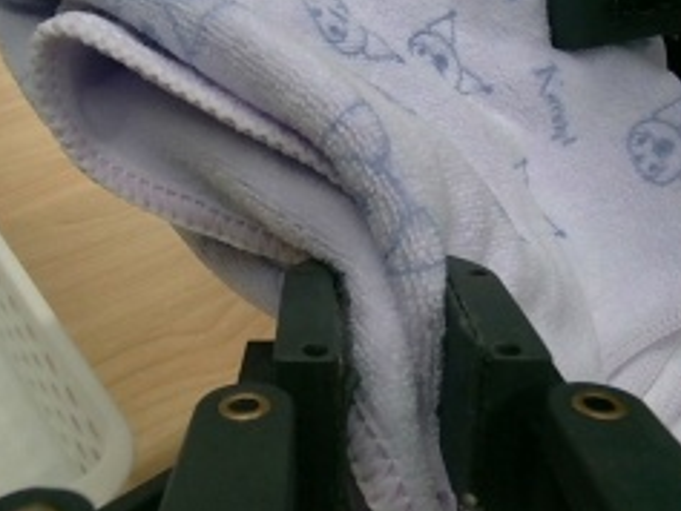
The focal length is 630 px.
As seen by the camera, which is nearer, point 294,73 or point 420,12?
point 294,73

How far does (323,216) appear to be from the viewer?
0.100 metres

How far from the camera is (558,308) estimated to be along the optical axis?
0.150 m

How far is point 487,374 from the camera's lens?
77mm

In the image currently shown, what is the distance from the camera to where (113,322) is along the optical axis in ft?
0.972

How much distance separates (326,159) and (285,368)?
3.6 cm

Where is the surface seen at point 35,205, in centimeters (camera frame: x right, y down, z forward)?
(-17.3, -2.8, 34.8)

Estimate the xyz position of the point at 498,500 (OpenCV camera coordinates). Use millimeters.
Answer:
(21, 33, 82)

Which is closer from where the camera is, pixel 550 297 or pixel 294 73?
pixel 294 73

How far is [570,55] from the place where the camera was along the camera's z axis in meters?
0.178

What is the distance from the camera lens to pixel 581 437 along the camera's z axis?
0.216 feet

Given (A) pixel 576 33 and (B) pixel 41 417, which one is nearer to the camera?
(A) pixel 576 33

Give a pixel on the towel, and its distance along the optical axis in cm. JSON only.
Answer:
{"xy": [389, 285], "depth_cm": 9.7}

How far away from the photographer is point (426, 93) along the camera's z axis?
6.50 inches

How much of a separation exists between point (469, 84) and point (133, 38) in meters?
0.094

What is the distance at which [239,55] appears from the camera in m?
0.094

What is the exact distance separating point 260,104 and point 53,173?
0.317m

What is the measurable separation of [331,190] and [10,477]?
205mm
